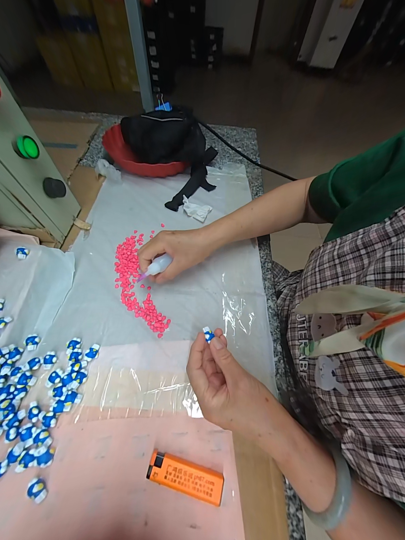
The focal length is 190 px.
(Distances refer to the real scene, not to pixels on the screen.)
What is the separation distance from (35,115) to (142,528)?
3.415 ft

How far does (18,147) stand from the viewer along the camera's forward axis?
259mm

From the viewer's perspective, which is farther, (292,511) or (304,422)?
(304,422)

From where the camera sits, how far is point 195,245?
28.7cm

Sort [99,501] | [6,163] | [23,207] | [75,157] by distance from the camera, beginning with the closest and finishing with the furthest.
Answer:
[99,501] → [6,163] → [23,207] → [75,157]

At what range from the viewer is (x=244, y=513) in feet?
0.648

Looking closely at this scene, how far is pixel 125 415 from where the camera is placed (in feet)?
0.771

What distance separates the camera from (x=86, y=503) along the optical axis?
7.76 inches

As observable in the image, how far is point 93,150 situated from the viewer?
562 millimetres

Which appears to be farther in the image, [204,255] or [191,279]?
[191,279]

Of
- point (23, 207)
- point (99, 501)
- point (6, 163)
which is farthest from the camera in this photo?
point (23, 207)

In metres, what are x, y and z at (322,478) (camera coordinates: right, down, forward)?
(0.110, 0.191, 0.173)

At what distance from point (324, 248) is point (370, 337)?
151 mm

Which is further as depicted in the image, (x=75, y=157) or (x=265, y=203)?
(x=75, y=157)

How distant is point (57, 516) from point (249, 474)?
0.666 feet

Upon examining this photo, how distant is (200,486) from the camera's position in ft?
0.643

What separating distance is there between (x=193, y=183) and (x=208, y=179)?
52 millimetres

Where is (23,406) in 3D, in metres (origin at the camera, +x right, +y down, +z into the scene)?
(-0.221, 0.168, 0.233)

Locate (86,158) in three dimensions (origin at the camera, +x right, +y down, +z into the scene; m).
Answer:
(-0.328, -0.316, 0.536)

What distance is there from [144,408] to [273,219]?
0.347 metres

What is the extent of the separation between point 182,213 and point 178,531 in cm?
44.8

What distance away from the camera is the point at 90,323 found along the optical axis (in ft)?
0.951

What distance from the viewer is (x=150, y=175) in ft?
1.558
